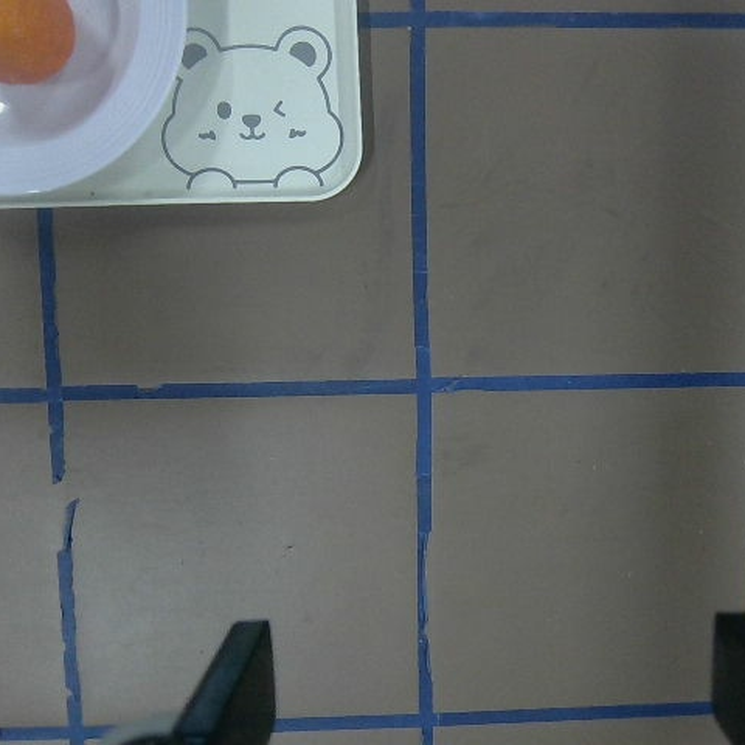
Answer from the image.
what sideways move puts the gripper in line with the orange near (13, 39)? A rough figure will do. 0.25 m left
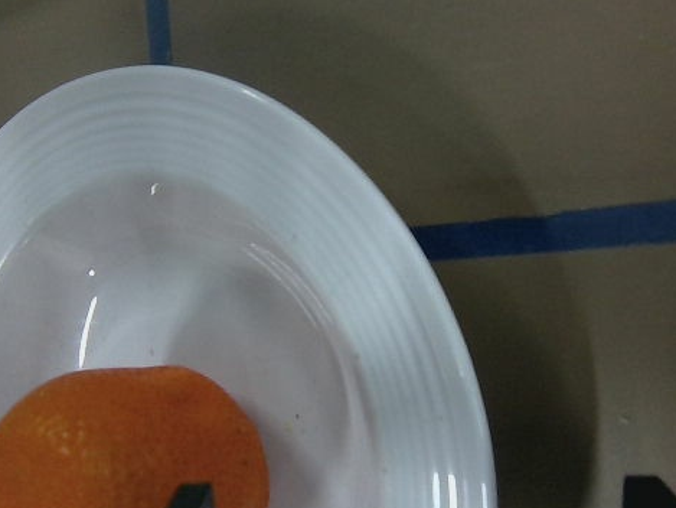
what sideways move puts the gripper in line with the white round plate near (154, 215)? A rough figure will do. 0.08 m left
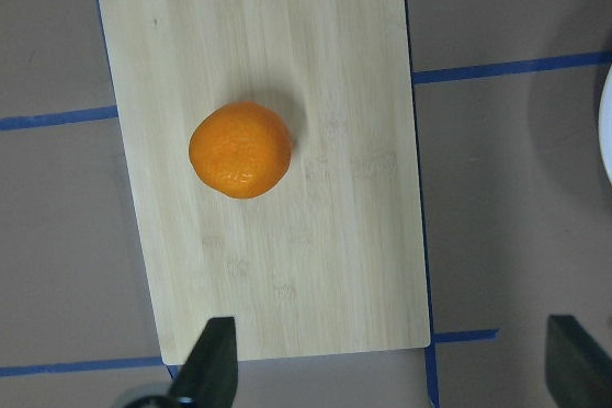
what sideways move puts the gripper in line with the bamboo cutting board near (314, 262)? A rough figure will do. 0.04 m left
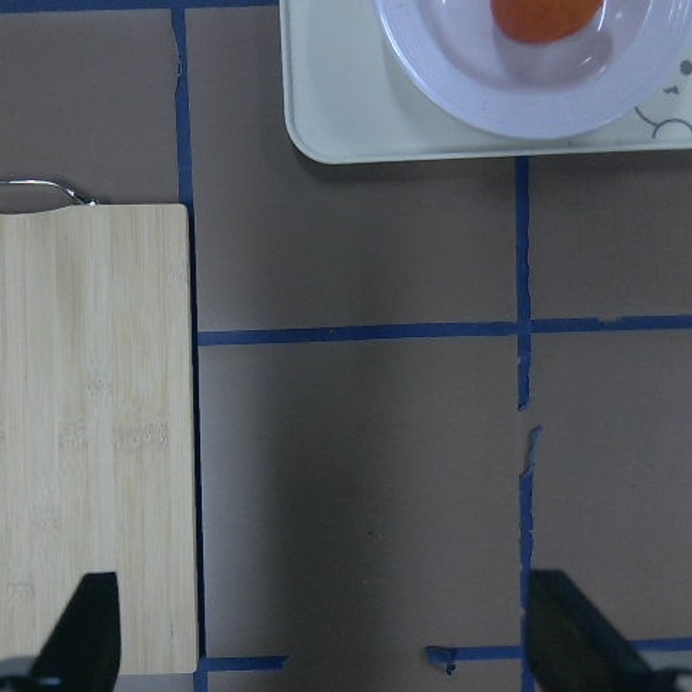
what sideways move puts the gripper in line with the bamboo cutting board near (19, 345)? A rough figure will do. 0.19 m left
